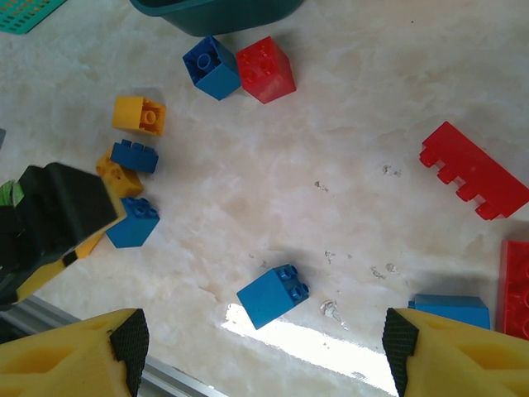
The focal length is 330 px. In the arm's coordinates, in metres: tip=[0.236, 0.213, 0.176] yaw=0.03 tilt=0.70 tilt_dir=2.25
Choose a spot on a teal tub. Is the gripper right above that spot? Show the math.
Teal tub: at (215, 12)
Spot straight below the gripper: (366, 268)
Error right in the image ≈ -0.101 m
Error up in the image ≈ 0.200 m
Image right, in the arm's axes = (cos(yaw), sin(yaw)) = (cos(0.03), sin(0.03)) = (1.000, 0.030)
Image up, in the arm's axes = (-sin(yaw), cos(yaw)) = (-0.030, 1.000)
Move = error right × image right + error up × image up = -0.101 × (1.000, 0.030) + 0.200 × (-0.030, 1.000) = (-0.107, 0.197) m
Target = tip + move = (0.236, 0.213) + (-0.107, 0.197) = (0.129, 0.410) m
Length of the move = √((-0.107)² + 0.197²) = 0.224 m
Lined up (within 0.02 m)? 0.224 ≥ 0.02, so no
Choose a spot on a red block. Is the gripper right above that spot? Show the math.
Red block: at (516, 285)
Spot straight below the gripper: (366, 268)
Error right in the image ≈ 0.087 m
Error up in the image ≈ -0.005 m
Image right, in the arm's axes = (cos(yaw), sin(yaw)) = (cos(0.03), sin(0.03)) = (1.000, 0.030)
Image up, in the arm's axes = (-sin(yaw), cos(yaw)) = (-0.030, 1.000)
Move = error right × image right + error up × image up = 0.087 × (1.000, 0.030) + (-0.005) × (-0.030, 1.000) = (0.087, -0.002) m
Target = tip + move = (0.236, 0.213) + (0.087, -0.002) = (0.323, 0.211) m
Length of the move = √(0.087² + (-0.002)²) = 0.087 m
Lined up (within 0.02 m)? 0.087 ≥ 0.02, so no
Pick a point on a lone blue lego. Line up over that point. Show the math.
Lone blue lego: at (274, 293)
Spot straight below the gripper: (366, 268)
Error right in the image ≈ -0.062 m
Error up in the image ≈ -0.017 m
Image right, in the arm's axes = (cos(yaw), sin(yaw)) = (cos(0.03), sin(0.03)) = (1.000, 0.030)
Image up, in the arm's axes = (-sin(yaw), cos(yaw)) = (-0.030, 1.000)
Move = error right × image right + error up × image up = -0.062 × (1.000, 0.030) + (-0.017) × (-0.030, 1.000) = (-0.061, -0.019) m
Target = tip + move = (0.236, 0.213) + (-0.061, -0.019) = (0.175, 0.194) m
Length of the move = √((-0.061)² + (-0.019)²) = 0.064 m
Already lined up (within 0.02 m)? 0.064 ≥ 0.02, so no
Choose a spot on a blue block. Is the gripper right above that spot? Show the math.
Blue block: at (450, 310)
Spot straight below the gripper: (366, 268)
Error right in the image ≈ 0.052 m
Error up in the image ≈ -0.020 m
Image right, in the arm's axes = (cos(yaw), sin(yaw)) = (cos(0.03), sin(0.03)) = (1.000, 0.030)
Image up, in the arm's axes = (-sin(yaw), cos(yaw)) = (-0.030, 1.000)
Move = error right × image right + error up × image up = 0.052 × (1.000, 0.030) + (-0.020) × (-0.030, 1.000) = (0.053, -0.018) m
Target = tip + move = (0.236, 0.213) + (0.053, -0.018) = (0.289, 0.195) m
Length of the move = √(0.053² + (-0.018)²) = 0.056 m
Lined up (within 0.02 m)? 0.056 ≥ 0.02, so no
